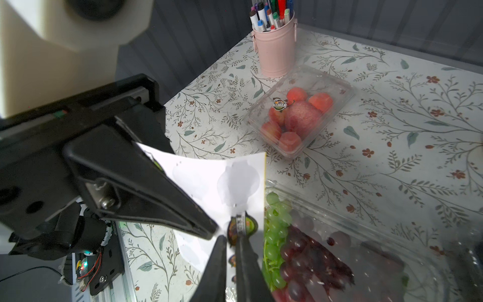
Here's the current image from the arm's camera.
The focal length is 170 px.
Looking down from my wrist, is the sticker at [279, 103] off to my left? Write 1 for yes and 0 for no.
0
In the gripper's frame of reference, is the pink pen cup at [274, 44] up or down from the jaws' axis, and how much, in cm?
up 11.3 cm
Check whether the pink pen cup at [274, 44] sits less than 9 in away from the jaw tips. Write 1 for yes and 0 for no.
0
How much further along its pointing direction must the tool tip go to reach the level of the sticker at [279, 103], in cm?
~24.9 cm
